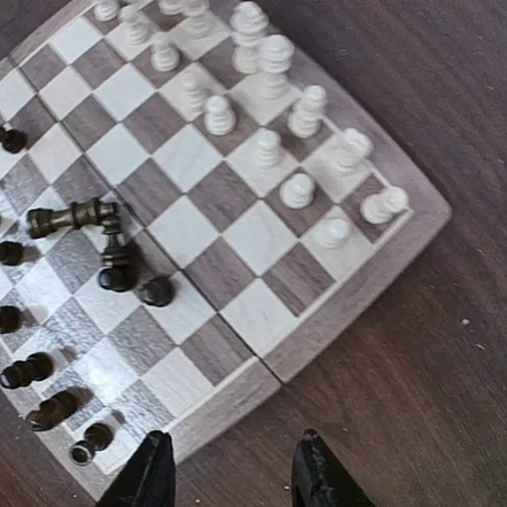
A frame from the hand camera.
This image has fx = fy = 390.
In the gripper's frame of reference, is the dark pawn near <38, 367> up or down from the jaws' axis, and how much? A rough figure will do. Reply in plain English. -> The up/down move of the end effector in its own frame that lines it up with the dark pawn near <38, 367> is 0.06 meters down.
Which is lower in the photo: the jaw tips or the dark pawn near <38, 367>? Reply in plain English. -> In the photo, the jaw tips appear lower than the dark pawn near <38, 367>.
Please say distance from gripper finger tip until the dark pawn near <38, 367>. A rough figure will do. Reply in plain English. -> The gap from the gripper tips to the dark pawn near <38, 367> is around 0.15 meters.
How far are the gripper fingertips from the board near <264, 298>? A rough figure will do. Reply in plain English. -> The distance from the fingertips to the board is 0.12 meters.
